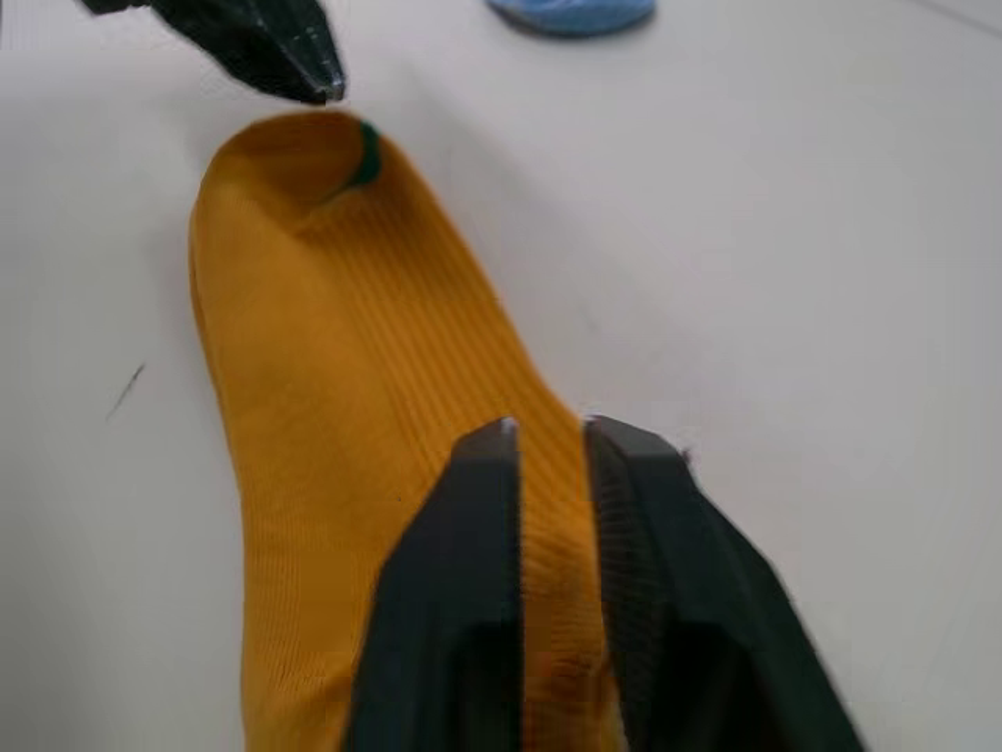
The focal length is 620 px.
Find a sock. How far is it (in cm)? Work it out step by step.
Pixel: (360, 340)
Edge pixels: (232, 458), (574, 417)
Size in the image = √((574 − 232)² + (458 − 417)²) = 344 px
Actual size ≈ 8.1 cm
Depth = focal length × actual size ÷ size in the image = 620 × 8.1 ÷ 344 = 14.6 cm
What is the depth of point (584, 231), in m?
0.194
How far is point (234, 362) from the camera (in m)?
0.157
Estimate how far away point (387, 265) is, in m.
0.177
